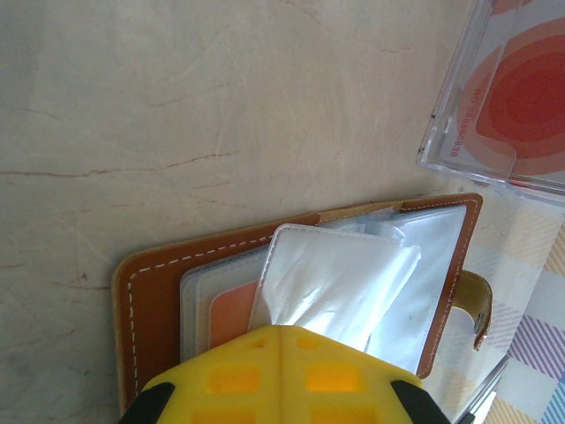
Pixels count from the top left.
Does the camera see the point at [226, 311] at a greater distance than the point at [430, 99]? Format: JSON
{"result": false}

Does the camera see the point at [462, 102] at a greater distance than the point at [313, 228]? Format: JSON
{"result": true}

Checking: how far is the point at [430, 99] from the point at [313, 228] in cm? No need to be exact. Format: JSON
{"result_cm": 8}

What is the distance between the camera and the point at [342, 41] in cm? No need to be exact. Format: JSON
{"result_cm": 9}

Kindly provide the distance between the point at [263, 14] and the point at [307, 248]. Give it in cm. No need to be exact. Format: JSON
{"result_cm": 5}

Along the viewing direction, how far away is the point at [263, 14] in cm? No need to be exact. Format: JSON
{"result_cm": 7}

